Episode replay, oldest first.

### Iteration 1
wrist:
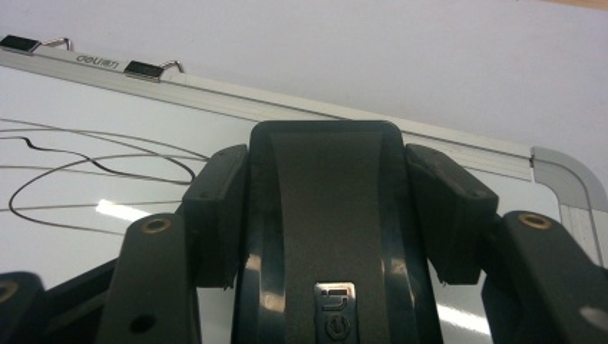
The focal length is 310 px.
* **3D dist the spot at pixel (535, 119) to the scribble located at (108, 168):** 20.1 cm
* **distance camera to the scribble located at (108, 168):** 12.8 cm

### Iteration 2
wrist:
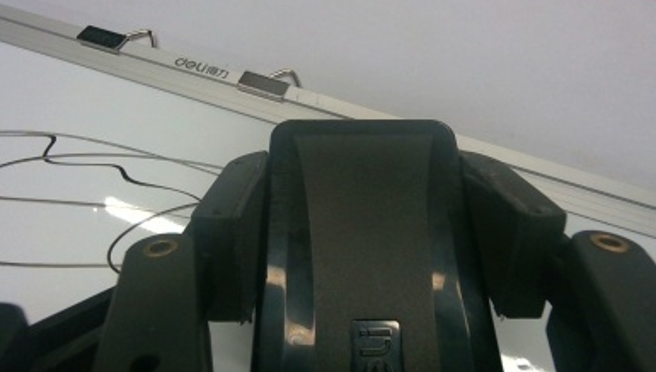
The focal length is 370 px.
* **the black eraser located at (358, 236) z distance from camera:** 8.0 cm
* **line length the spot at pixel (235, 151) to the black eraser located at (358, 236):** 6.8 cm
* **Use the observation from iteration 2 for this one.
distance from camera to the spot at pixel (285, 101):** 13.7 cm
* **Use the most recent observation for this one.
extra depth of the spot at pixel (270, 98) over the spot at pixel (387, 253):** 5.9 cm
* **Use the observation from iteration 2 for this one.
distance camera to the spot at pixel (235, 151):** 13.0 cm
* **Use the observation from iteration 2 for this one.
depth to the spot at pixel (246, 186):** 8.0 cm
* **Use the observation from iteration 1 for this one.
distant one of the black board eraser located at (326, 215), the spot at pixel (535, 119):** the spot at pixel (535, 119)
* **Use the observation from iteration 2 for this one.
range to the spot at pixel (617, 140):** 14.7 cm
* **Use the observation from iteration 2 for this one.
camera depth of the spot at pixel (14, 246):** 11.3 cm
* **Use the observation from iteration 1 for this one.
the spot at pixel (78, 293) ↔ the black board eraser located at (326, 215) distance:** 5.6 cm
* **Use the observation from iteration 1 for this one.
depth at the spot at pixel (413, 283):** 7.2 cm
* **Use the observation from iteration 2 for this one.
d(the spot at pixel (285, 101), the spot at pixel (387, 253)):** 8.0 cm
